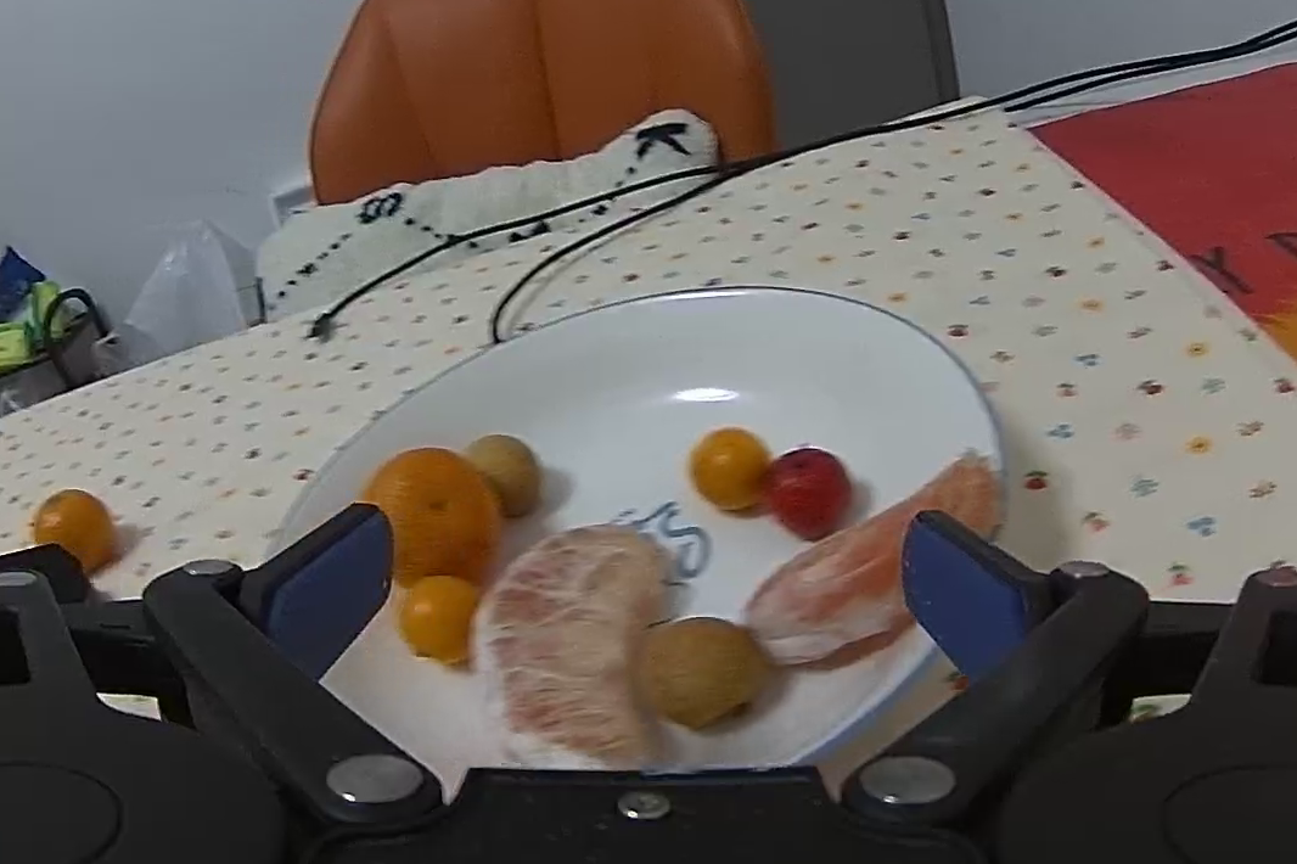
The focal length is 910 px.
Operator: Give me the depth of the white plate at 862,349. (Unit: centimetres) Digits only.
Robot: 26.7
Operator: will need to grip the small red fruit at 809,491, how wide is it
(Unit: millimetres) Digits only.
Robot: 25
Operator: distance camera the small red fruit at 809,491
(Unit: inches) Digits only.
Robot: 9.2
